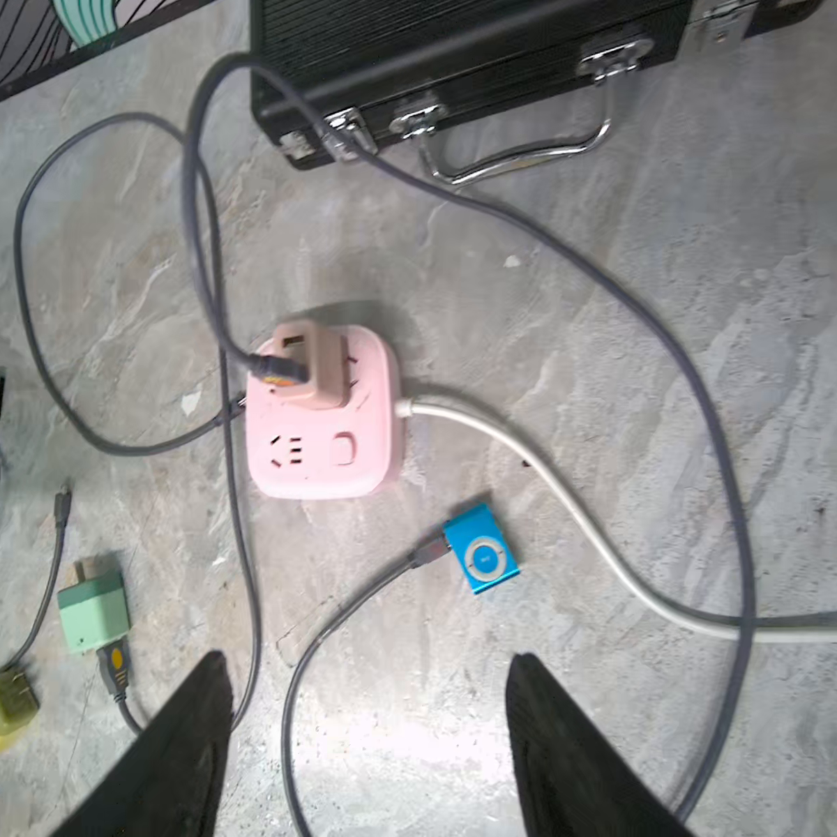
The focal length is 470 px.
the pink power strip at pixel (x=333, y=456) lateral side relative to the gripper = left
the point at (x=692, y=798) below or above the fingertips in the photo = below
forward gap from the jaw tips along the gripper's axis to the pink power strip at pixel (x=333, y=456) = 17.9 centimeters
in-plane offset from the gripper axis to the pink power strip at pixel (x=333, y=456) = 1.8 centimeters to the left, then 5.9 centimeters down
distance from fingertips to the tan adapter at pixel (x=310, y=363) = 16.8 centimeters
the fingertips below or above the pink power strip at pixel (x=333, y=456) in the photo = below
